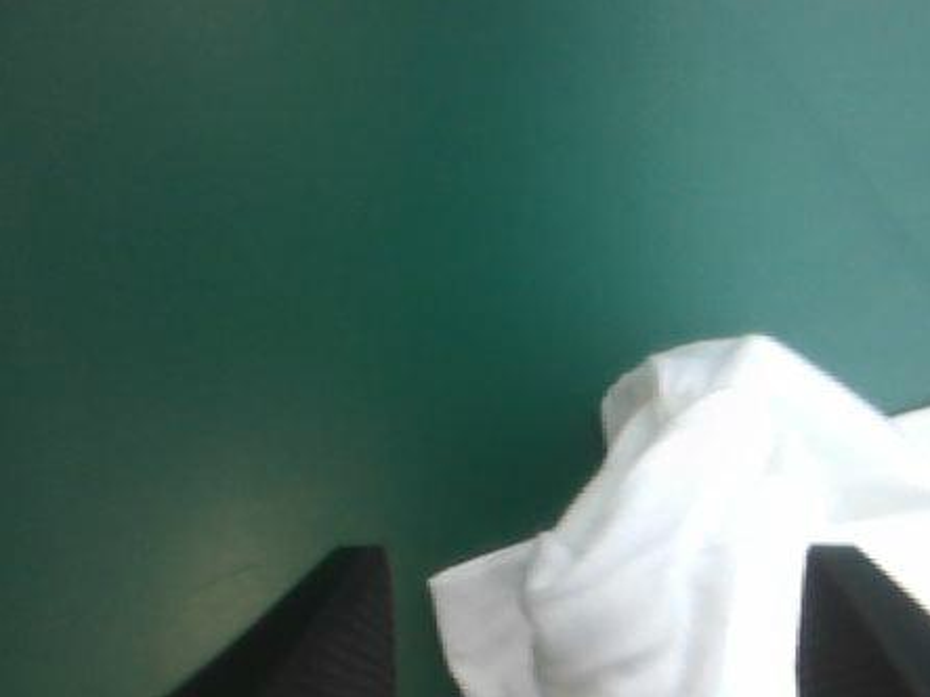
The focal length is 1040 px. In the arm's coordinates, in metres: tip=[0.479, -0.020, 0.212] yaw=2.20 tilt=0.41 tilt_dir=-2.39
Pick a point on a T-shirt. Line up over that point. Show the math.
T-shirt: pixel (689, 607)
Going straight down, the gripper lands at: (627, 505)
Gap right in the image ≈ 0.012 m
Gap up in the image ≈ -0.022 m
Image right, in the arm's axes = (cos(yaw), sin(yaw)) = (cos(2.20), sin(2.20)) = (-0.589, 0.808)
Image up, in the arm's axes = (-sin(yaw), cos(yaw)) = (-0.808, -0.589)
Move = gap right × image right + gap up × image up = 0.012 × (-0.589, 0.808) + (-0.022) × (-0.808, -0.589) = (0.011, 0.023) m
New position = tip + move = (0.479, -0.020) + (0.011, 0.023) = (0.490, 0.003) m
Length of the move = √(0.011² + 0.023²) = 0.025 m
Lined up to begin with (within 0.02 m)? 0.025 ≥ 0.02, so no
